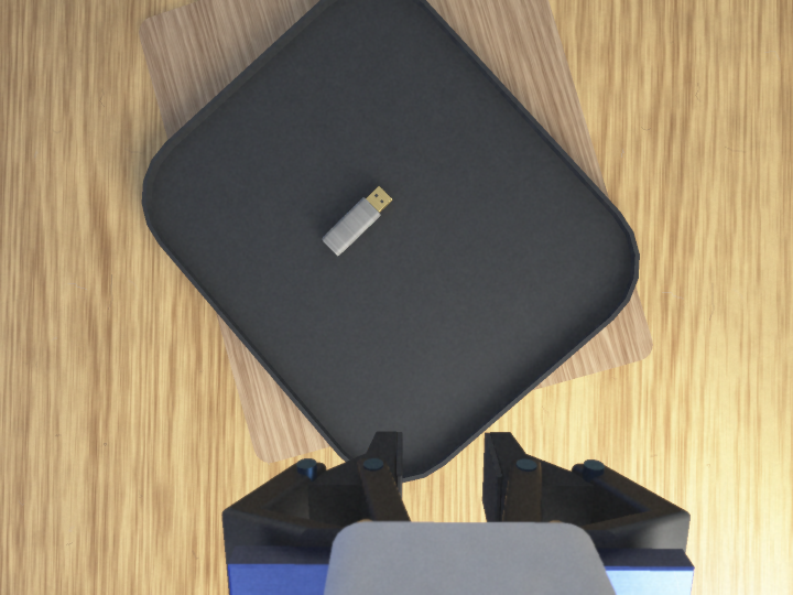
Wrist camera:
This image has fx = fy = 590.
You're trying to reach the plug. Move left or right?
Left
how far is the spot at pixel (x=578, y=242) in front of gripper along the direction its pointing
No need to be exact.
23 cm
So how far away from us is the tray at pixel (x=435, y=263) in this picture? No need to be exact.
37 cm
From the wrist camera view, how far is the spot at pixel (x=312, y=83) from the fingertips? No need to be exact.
30 cm
